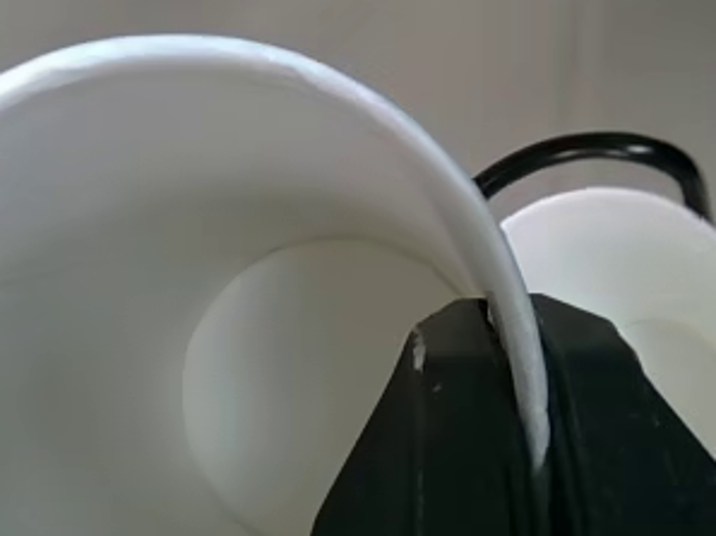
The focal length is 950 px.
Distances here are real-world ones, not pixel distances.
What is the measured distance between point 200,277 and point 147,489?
30mm

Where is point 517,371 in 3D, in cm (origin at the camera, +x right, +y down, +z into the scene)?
(1.2, 0.8, 7.1)

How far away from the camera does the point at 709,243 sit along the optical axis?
0.205m

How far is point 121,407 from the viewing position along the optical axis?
0.438 feet

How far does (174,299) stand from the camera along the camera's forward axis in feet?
0.446

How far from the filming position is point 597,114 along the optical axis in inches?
12.99

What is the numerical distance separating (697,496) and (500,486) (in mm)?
13

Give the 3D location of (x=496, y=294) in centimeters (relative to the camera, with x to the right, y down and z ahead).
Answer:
(1.1, 0.2, 7.4)

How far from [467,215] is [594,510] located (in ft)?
0.081

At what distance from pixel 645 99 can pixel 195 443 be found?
23.6 centimetres

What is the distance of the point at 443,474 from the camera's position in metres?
0.064

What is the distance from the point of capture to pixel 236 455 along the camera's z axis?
0.463 ft

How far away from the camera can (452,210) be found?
7.6 cm

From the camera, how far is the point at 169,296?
0.443 ft

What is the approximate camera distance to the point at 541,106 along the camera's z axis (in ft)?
1.111

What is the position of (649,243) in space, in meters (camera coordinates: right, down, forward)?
(0.068, -0.006, 0.218)
